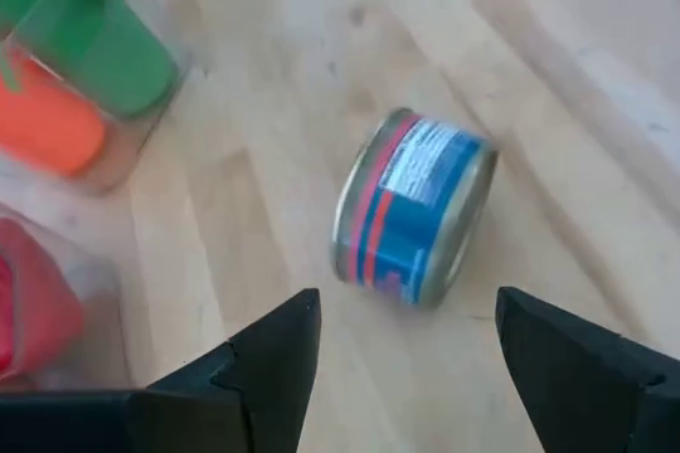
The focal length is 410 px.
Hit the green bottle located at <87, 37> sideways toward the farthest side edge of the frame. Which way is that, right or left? Right
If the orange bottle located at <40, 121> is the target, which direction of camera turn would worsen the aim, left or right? Right
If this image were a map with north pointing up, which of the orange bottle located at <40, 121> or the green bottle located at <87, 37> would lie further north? The green bottle
